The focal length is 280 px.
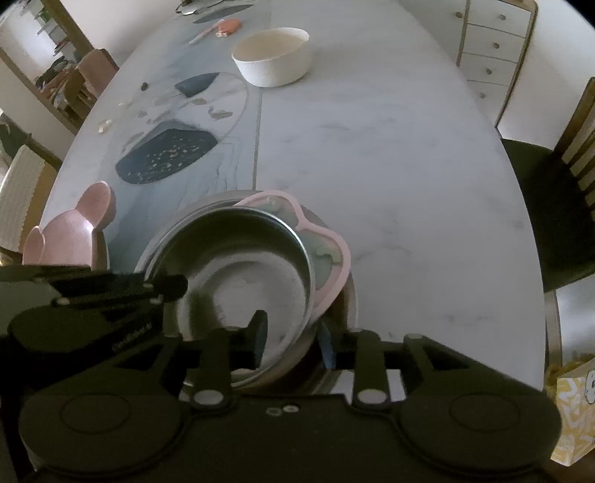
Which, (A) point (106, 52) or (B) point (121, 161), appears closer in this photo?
(B) point (121, 161)

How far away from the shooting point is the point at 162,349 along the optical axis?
0.077 meters

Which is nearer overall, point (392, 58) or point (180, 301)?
point (180, 301)

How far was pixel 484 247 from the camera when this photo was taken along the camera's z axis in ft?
0.702

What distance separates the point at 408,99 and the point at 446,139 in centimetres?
7.9

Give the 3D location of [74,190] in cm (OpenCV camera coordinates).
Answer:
(-40.0, -11.4, 38.4)

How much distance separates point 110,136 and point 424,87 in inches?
21.30

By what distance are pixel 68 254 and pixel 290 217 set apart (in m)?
0.333

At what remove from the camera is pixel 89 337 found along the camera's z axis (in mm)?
81

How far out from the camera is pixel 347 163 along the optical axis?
0.901ft

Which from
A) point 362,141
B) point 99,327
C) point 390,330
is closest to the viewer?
point 99,327

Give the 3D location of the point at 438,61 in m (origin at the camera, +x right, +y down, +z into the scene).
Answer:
(0.234, -0.304, 0.314)

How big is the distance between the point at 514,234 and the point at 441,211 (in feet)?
0.280

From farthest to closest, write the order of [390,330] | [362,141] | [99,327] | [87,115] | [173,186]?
[87,115], [173,186], [362,141], [390,330], [99,327]

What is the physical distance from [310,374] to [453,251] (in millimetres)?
174

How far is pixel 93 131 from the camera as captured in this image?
44.9cm

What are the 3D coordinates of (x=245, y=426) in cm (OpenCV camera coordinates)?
(-0.9, 3.5, 4.8)

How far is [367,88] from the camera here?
12.29 inches

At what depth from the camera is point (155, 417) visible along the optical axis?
1.77 inches

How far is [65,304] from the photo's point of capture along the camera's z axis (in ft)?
0.315

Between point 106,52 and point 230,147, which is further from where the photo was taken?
point 106,52

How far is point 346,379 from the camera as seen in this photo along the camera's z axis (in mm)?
188

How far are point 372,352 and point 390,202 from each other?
0.654 ft
